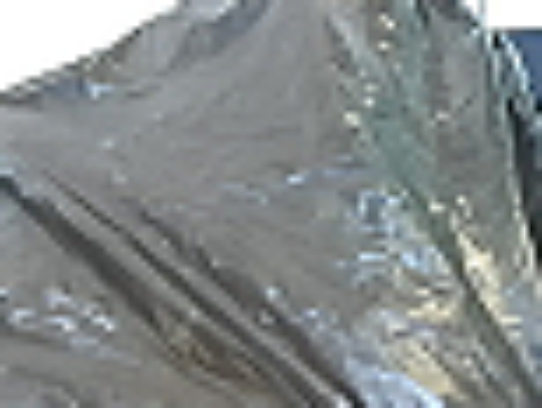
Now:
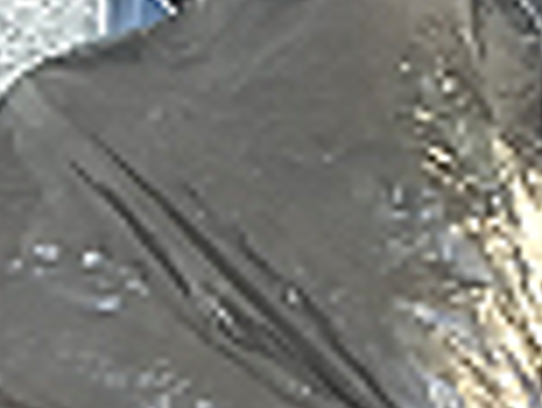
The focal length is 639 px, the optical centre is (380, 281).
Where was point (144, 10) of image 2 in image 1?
hidden
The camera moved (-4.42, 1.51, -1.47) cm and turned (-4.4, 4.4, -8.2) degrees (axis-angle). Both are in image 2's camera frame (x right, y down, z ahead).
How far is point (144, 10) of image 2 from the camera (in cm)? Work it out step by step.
In image 1: hidden, so can't triangulate
Depth ≈ 42.2 cm
